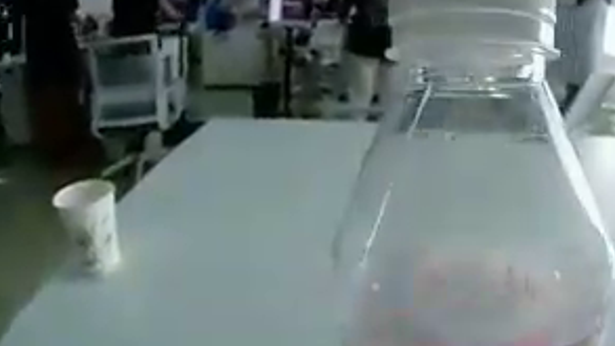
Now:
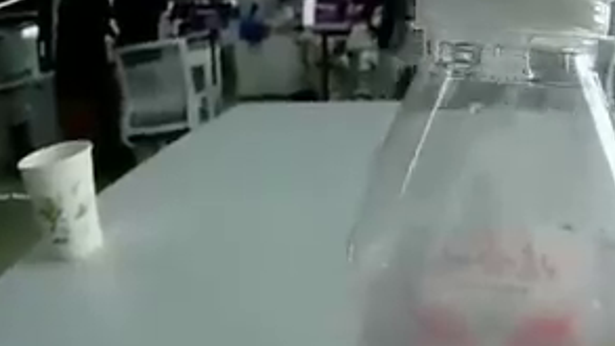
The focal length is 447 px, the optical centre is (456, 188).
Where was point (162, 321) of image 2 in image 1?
[187, 325]
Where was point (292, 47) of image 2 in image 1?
[257, 38]
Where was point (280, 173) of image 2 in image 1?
[258, 197]
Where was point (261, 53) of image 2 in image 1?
[226, 42]
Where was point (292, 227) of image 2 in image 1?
[273, 249]
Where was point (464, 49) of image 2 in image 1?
moved
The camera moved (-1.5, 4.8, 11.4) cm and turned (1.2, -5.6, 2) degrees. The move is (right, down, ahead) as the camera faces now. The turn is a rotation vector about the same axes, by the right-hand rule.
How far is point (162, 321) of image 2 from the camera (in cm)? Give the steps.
Match in image 1: (187, 325)
Lens distortion: too large to triangulate
Depth by eye ≈ 21.4 cm
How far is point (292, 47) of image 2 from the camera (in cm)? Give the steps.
Match in image 1: (257, 38)
Lens distortion: too large to triangulate
Depth by eye ≈ 436.4 cm
